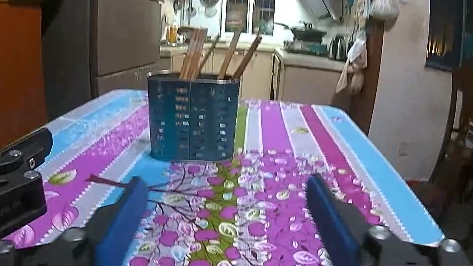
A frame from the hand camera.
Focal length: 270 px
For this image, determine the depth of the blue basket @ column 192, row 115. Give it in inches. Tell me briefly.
The depth is 16.6 in.

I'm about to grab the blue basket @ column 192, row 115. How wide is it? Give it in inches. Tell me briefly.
About 5.6 in, judging by the image.

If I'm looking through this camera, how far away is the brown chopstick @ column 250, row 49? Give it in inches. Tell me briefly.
Roughly 17.1 in from the viewpoint.

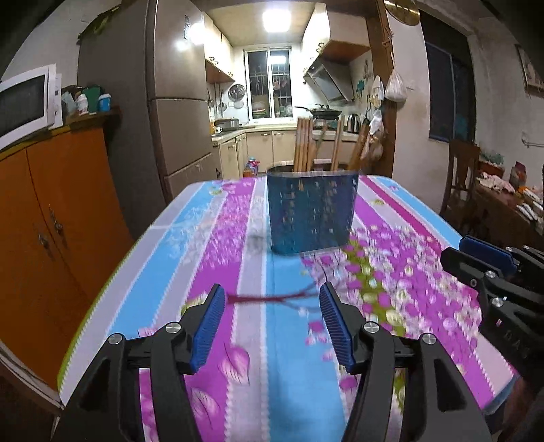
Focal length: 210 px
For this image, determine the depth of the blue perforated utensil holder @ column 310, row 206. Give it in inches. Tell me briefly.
The depth is 12.1 in.

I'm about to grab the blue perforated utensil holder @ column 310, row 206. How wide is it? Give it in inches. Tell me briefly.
About 5.4 in, judging by the image.

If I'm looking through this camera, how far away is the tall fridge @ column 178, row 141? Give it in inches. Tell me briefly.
Roughly 33.5 in from the viewpoint.

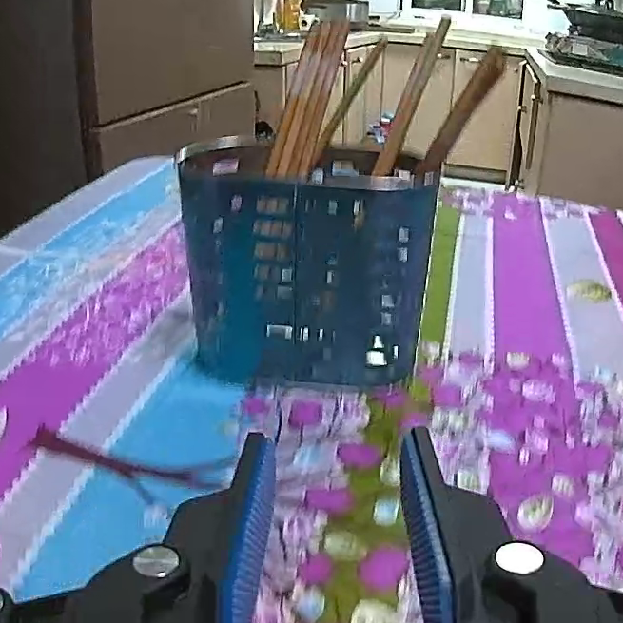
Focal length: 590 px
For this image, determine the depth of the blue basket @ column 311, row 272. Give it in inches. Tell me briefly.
The depth is 12.9 in.

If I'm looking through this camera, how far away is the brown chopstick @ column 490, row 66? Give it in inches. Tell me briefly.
Roughly 12.1 in from the viewpoint.

